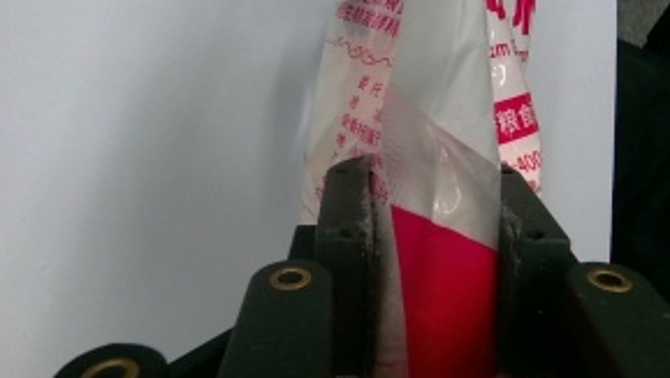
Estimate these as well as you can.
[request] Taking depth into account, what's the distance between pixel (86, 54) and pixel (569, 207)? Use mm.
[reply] 294
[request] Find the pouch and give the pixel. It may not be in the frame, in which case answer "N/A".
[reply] (441, 98)
